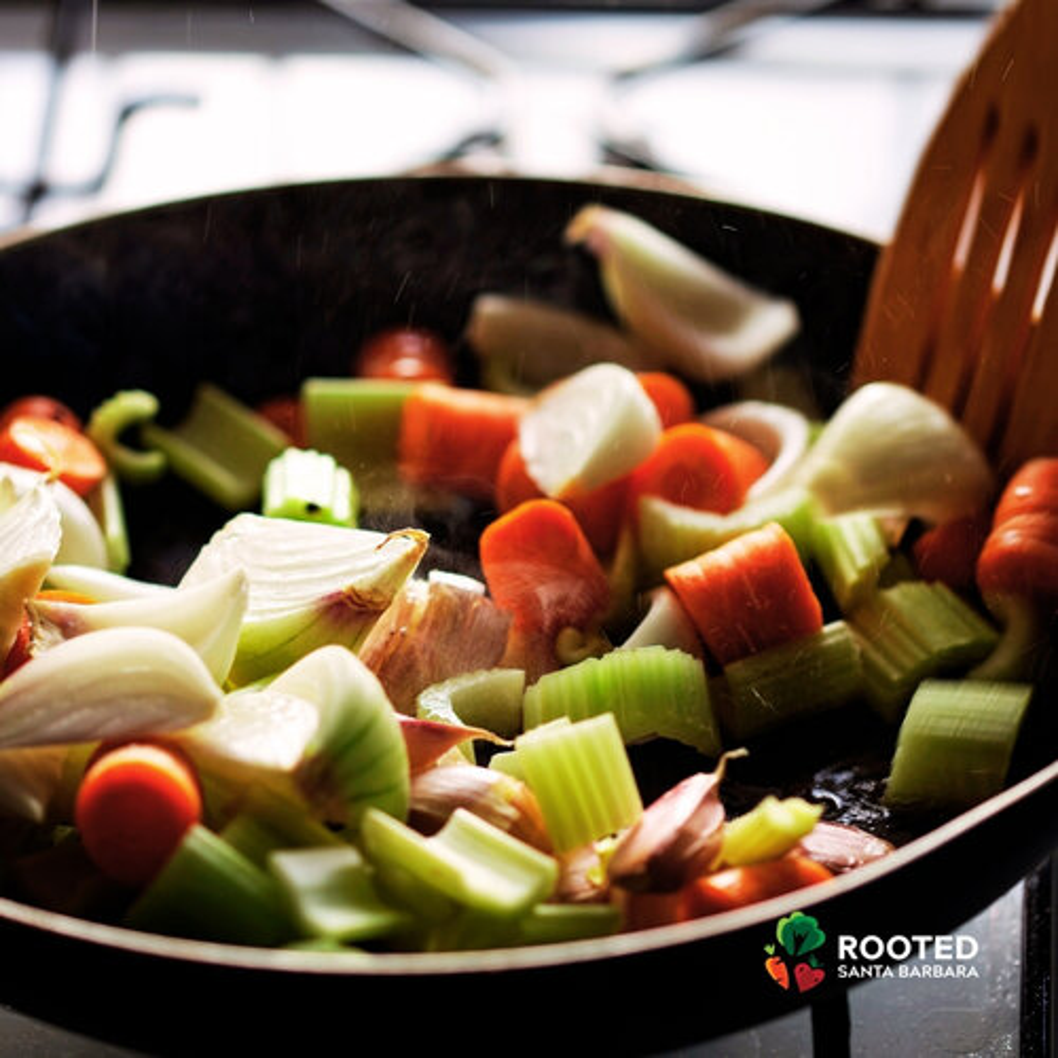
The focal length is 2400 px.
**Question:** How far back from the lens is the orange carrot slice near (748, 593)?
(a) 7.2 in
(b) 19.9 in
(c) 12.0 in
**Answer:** (b) 19.9 in

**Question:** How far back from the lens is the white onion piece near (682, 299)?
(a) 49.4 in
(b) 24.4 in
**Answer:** (b) 24.4 in

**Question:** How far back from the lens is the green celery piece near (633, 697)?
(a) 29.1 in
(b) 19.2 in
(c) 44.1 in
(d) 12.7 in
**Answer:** (b) 19.2 in

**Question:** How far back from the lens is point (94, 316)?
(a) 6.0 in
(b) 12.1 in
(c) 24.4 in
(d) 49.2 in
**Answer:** (c) 24.4 in

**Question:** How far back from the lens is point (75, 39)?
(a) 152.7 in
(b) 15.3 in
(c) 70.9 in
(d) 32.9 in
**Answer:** (d) 32.9 in

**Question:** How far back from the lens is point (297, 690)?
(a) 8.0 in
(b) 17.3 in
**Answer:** (b) 17.3 in

